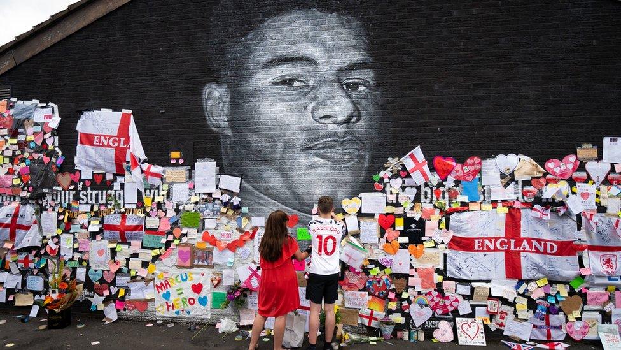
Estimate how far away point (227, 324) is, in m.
5.281
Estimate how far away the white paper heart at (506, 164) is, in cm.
496.9
